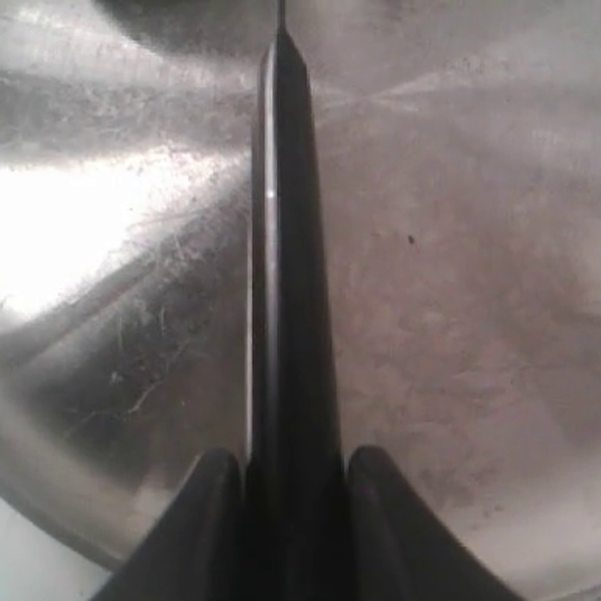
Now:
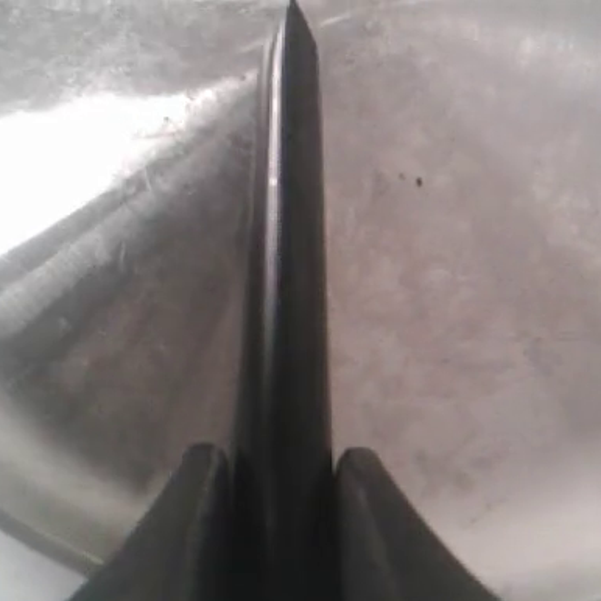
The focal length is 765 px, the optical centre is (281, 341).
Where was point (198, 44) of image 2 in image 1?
[218, 136]
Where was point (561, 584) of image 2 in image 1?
[553, 578]
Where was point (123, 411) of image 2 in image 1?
[169, 448]
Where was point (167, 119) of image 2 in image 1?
[194, 199]
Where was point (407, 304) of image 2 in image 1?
[406, 344]
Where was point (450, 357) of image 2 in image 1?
[447, 387]
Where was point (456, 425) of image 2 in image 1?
[456, 446]
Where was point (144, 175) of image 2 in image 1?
[176, 247]
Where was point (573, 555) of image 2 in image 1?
[563, 553]
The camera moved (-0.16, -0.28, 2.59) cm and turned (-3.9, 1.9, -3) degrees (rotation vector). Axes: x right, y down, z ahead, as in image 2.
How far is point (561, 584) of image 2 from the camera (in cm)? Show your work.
Same point in image 1: (553, 578)
Lens distortion: small
With the camera's turn undone = (553, 578) rotated by (3.9, -1.9, 3) degrees = (509, 533)
Disparity in x = 509 - 561 = -52 px
Pixels from centre = 509 - 281 = 228 px
Depth = (focal length * move right - pixels from centre * move ahead) / disparity = (765 * (-0.16) - 228 * 2.59) / (-52) = (-122.4 - 590.52) / (-52) = -712.92 / (-52) = 13.7 cm
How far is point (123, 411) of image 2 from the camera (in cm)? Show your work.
Same point in image 1: (169, 448)
Lens distortion: small
With the camera's turn undone = (169, 448) rotated by (3.9, -1.9, 3) degrees = (140, 389)
Disparity in y = 389 - 411 = -22 px
Pixels from centre = 389 - 341 = 48 px
Depth = (focal length * move down - pixels from centre * move ahead) / disparity = (765 * (-0.28) - 48 * 2.59) / (-22) = (-214.2 - 124.32) / (-22) = -338.52 / (-22) = 15.4 cm
